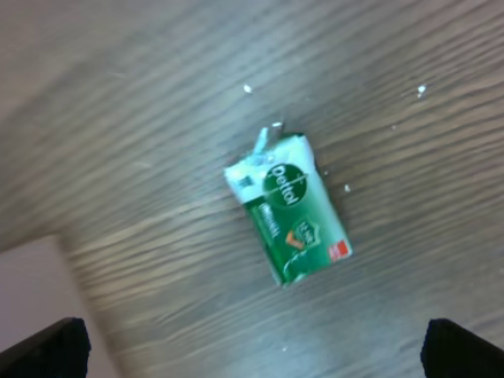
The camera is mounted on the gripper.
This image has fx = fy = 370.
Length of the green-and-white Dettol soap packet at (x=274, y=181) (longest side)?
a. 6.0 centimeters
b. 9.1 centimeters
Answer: b.
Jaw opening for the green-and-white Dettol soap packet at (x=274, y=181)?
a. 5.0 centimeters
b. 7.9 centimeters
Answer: a.
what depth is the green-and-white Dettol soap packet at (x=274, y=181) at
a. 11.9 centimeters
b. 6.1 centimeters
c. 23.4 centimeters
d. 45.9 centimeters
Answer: c.
